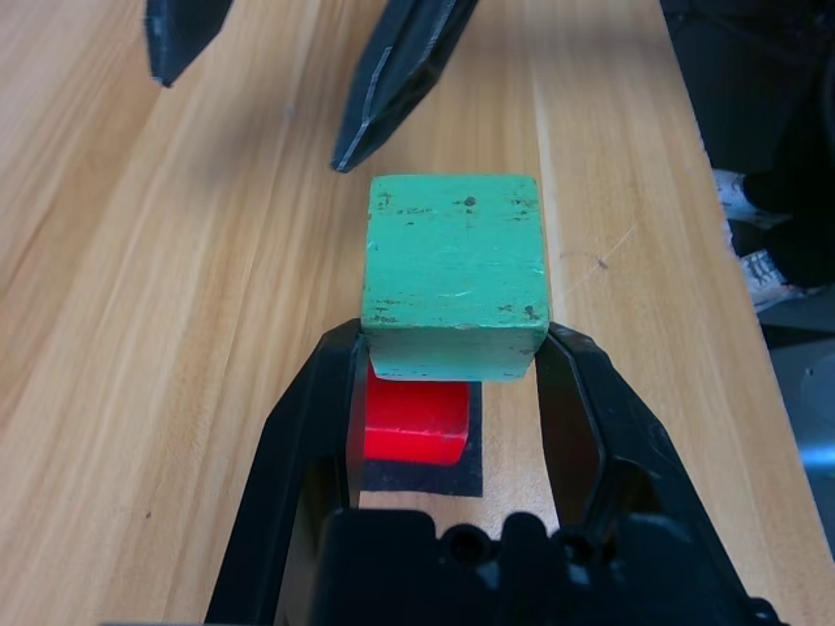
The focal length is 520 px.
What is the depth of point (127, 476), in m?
0.190
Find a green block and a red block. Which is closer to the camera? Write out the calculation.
Green block: pixel (457, 300), depth ≈ 10.5 cm
Red block: pixel (415, 420), depth ≈ 16.2 cm
Comparison: 10.5 < 16.2
Closer to the camera: green block
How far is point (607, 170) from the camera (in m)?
0.271
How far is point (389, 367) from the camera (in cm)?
12.8
